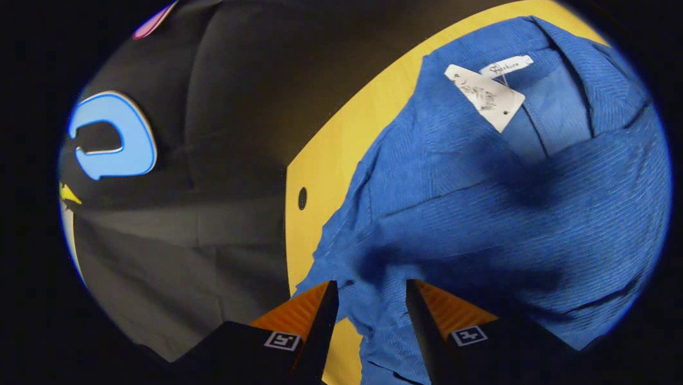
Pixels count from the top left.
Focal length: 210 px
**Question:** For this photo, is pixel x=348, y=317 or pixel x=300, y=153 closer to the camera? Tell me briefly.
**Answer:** Comparing pixel x=348, y=317 with pixel x=300, y=153, the nearer to the camera is pixel x=348, y=317.

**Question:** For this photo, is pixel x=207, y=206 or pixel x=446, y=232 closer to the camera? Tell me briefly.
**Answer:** Comparing pixel x=207, y=206 with pixel x=446, y=232, the nearer to the camera is pixel x=446, y=232.

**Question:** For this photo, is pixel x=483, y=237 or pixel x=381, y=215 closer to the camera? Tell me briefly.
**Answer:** Comparing pixel x=483, y=237 with pixel x=381, y=215, the nearer to the camera is pixel x=483, y=237.

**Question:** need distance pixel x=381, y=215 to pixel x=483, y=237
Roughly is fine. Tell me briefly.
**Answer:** Measured point to point, pixel x=381, y=215 and pixel x=483, y=237 are 12cm apart.

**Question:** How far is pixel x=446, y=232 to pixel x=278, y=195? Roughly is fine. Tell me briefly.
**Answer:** Pixel x=446, y=232 and pixel x=278, y=195 are 56cm apart.

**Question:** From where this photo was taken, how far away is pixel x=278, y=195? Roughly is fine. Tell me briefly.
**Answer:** The camera is separated from pixel x=278, y=195 by 63cm.

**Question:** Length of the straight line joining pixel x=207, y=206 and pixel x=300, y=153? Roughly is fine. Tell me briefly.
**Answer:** Going straight from pixel x=207, y=206 to pixel x=300, y=153 covers 38cm.

